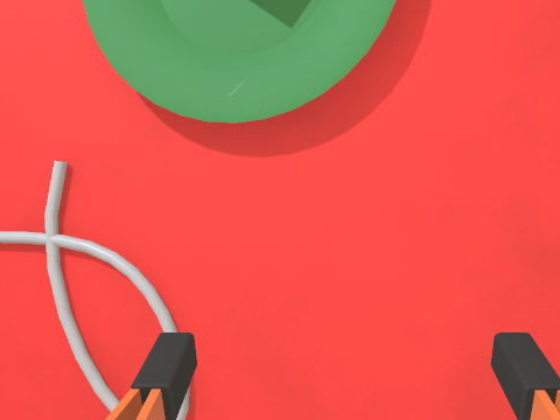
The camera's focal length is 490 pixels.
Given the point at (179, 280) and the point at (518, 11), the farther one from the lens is the point at (179, 280).
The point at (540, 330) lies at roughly 20 cm from the camera.
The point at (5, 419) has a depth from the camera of 26 cm.
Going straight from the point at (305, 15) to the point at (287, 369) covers 16 cm.
